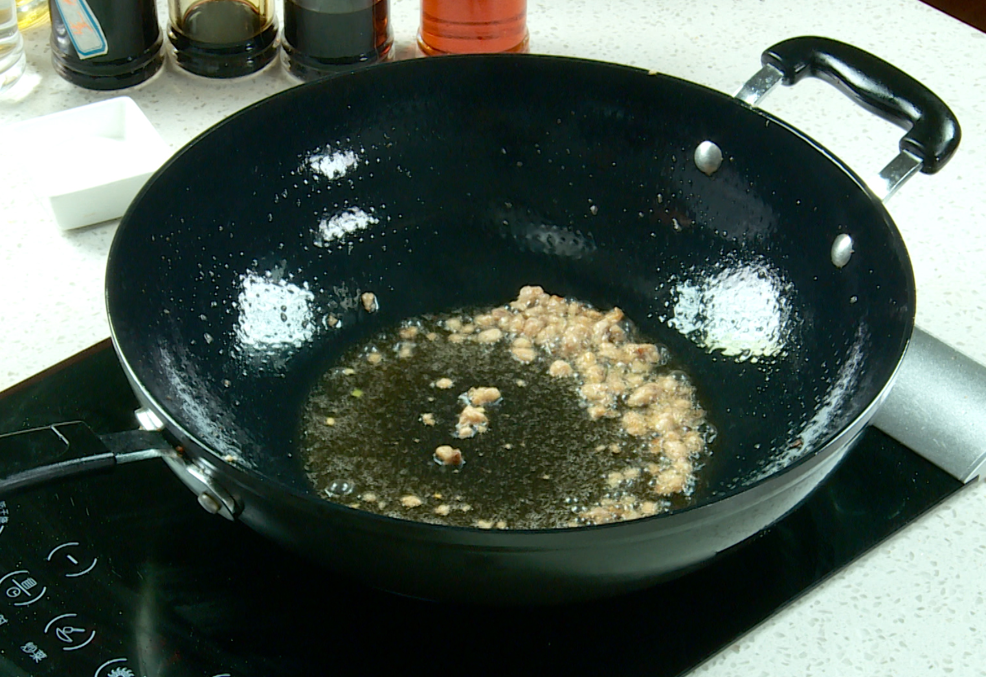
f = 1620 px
(1) Estimate how far from the lens the wok rim is. Reply in plain English.
Solution: Somewhere near 53.2 centimetres.
(2) Quick one: depth of the wok interior? Reply in plain English.
Solution: Close to 78.2 centimetres.
(3) The square ceramic dish at column 90, row 158: more than 60 centimetres from the lens or not? True or false?
Solution: True
(4) how far between the square ceramic dish at column 90, row 158 and the wok rim at column 720, row 497
Reply in plain English.
Solution: 37.6 centimetres
(5) the depth at the black plastic handle at column 874, row 92? Reply in plain English.
Solution: Looks like 70.4 centimetres.
(6) Quick one: depth of the spot at pixel column 700, row 209? Reply in plain English.
Solution: 75.5 centimetres or so.
